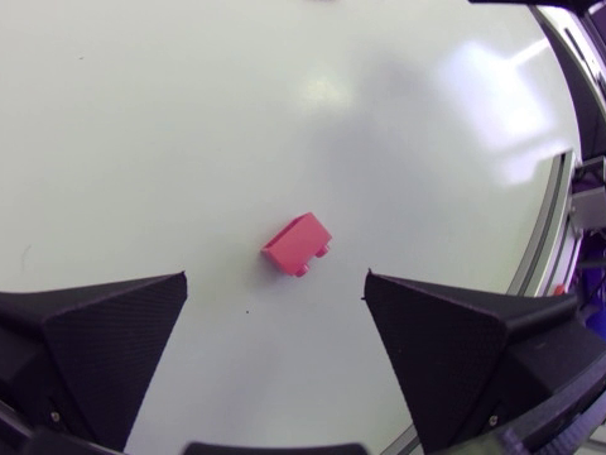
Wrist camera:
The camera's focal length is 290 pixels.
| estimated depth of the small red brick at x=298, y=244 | 0.151 m. |
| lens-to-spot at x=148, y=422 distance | 0.146 m. |
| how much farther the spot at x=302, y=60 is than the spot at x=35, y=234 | 0.060 m. |
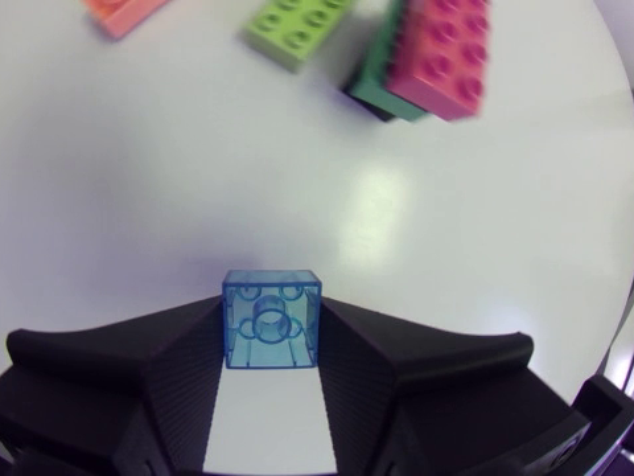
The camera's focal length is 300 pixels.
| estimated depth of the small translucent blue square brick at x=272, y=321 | 0.098 m. |
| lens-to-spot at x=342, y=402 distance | 0.074 m. |
